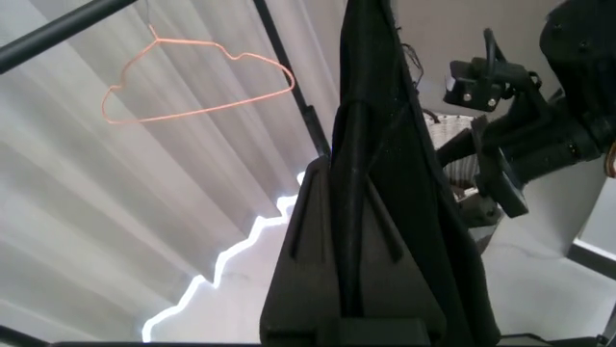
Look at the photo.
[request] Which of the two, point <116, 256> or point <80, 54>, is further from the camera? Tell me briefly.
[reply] Farther: point <116, 256>
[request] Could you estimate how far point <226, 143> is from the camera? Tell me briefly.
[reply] 1.28 m from the camera.
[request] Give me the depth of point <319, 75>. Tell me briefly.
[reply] It's 1.45 m away.
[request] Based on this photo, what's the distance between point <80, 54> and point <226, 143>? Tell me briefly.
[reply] Roughly 0.56 m in a straight line.
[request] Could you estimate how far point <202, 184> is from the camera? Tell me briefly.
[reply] I'd estimate 1.27 m.
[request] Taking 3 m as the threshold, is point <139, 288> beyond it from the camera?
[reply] nope
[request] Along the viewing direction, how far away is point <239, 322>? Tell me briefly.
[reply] 1.23 m, roughly.
